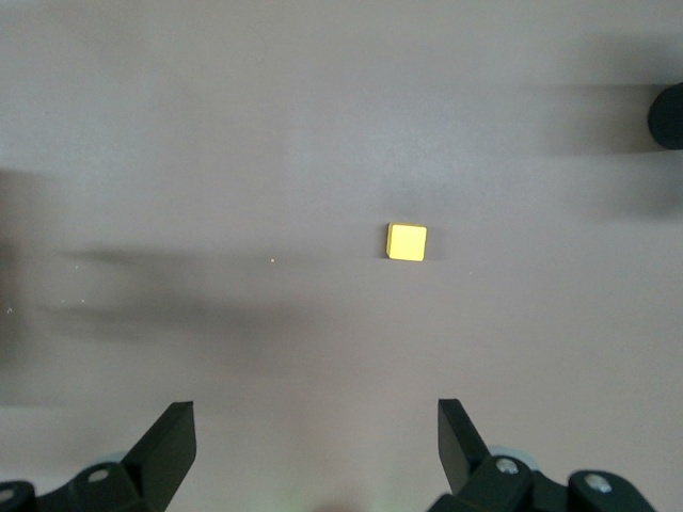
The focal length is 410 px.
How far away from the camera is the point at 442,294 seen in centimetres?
65.7

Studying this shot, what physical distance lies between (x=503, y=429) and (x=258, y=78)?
68.6 centimetres

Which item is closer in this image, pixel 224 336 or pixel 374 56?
pixel 374 56

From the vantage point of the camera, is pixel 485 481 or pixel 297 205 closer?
pixel 485 481

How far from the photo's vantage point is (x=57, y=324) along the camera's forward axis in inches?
26.65

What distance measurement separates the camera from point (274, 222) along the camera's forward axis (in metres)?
0.644

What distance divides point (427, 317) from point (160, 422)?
1.746 ft

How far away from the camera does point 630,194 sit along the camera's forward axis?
62.6 cm

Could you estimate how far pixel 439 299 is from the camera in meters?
0.658

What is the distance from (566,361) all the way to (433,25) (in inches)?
22.14

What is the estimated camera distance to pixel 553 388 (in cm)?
67.7

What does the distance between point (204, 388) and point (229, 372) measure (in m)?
0.053

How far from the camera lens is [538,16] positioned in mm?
590

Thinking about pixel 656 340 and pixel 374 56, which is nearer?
pixel 374 56

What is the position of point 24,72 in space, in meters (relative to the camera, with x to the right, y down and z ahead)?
(-0.481, -0.279, 0.616)

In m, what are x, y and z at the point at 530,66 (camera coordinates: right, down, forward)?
(0.274, -0.281, 0.601)

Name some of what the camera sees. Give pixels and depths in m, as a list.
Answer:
- yellow block (406, 241): 0.604 m

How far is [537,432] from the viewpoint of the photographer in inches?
27.12
